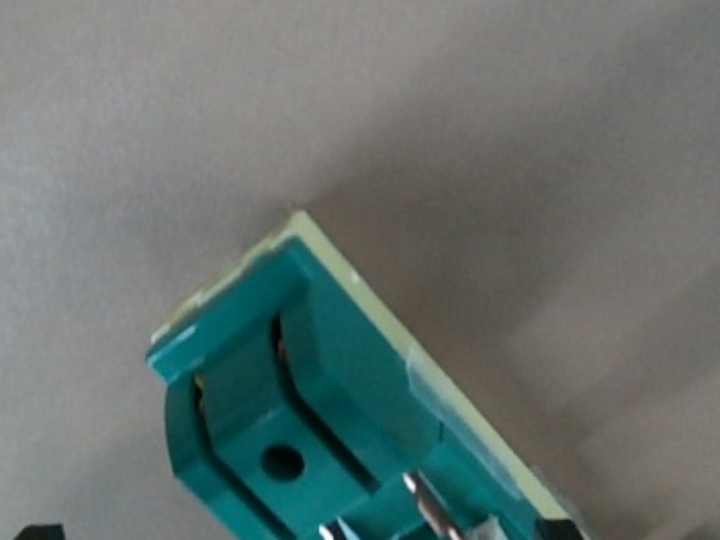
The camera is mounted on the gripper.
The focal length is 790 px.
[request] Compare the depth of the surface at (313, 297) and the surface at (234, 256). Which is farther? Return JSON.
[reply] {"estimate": "surface at (234, 256)"}
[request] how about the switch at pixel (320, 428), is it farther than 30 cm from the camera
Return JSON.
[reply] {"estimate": false}
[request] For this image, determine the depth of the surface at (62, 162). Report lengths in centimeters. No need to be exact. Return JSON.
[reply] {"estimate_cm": 18}
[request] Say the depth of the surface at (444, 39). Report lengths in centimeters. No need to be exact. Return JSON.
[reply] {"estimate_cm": 17}
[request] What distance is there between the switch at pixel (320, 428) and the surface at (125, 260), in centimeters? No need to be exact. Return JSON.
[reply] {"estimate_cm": 7}
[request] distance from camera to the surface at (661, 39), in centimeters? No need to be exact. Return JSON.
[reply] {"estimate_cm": 16}
